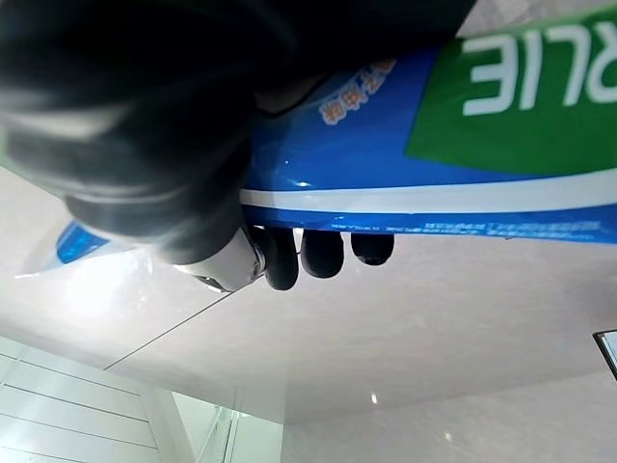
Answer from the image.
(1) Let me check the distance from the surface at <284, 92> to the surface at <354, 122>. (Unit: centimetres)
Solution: Roughly 2.1 centimetres in a straight line.
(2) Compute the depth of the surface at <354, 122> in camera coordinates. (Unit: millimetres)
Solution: 76 millimetres from the camera.
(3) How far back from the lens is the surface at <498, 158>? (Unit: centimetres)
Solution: Estimated at 6.6 centimetres.
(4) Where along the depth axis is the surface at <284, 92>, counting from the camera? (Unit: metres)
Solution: Depth: 0.081 metres.
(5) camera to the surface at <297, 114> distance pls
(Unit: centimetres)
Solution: Roughly 8.2 centimetres from the viewpoint.
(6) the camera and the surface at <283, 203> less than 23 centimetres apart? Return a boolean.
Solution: True
